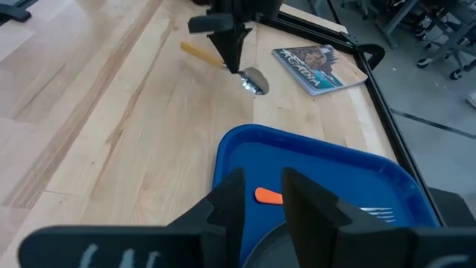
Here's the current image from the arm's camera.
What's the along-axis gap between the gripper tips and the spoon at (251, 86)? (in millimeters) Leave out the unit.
348
